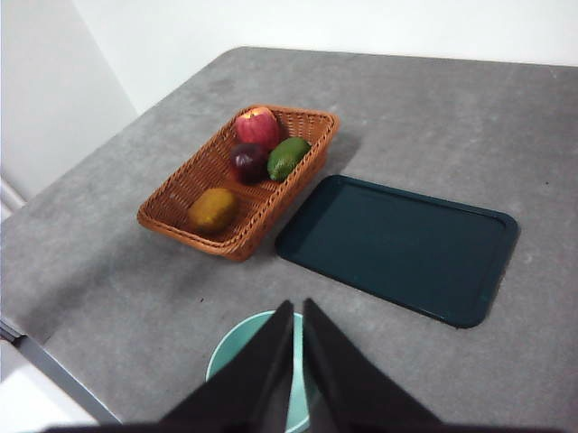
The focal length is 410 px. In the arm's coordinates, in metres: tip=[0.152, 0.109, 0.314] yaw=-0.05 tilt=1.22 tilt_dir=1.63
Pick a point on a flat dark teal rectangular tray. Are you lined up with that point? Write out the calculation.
Flat dark teal rectangular tray: at (397, 246)
Spot straight below the gripper: below the image
Gap right in the image ~ 0.048 m
Gap up in the image ~ 0.273 m
Image right, in the arm's axes = (cos(yaw), sin(yaw)) = (cos(-0.05), sin(-0.05)) = (0.999, -0.050)
Image up, in the arm's axes = (-sin(yaw), cos(yaw)) = (0.050, 0.999)
Move = gap right * image right + gap up * image up = 0.048 * (0.999, -0.050) + 0.273 * (0.050, 0.999) = (0.062, 0.270) m
Goal = tip + move = (0.152, 0.109) + (0.062, 0.270) = (0.214, 0.379) m
Distance to move = sqrt(0.062**2 + 0.270**2) = 0.277 m
Lined up (within 0.02 m)? 0.277 >= 0.02, so no
